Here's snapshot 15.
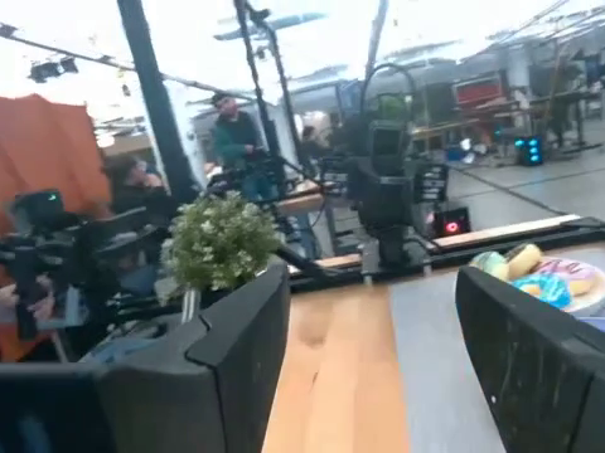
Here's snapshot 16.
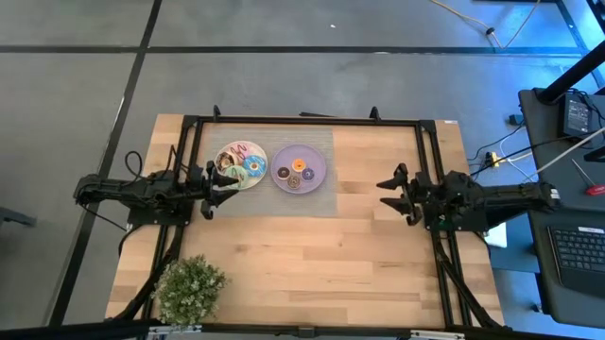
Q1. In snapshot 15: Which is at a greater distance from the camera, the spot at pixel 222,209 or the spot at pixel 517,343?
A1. spot at pixel 222,209

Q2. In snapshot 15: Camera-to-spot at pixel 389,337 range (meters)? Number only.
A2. 0.534

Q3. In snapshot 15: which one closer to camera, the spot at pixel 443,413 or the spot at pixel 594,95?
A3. spot at pixel 443,413

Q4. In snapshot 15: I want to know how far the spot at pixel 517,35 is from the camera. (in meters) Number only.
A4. 4.660

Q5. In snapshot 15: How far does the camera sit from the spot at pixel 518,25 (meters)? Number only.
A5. 4.633

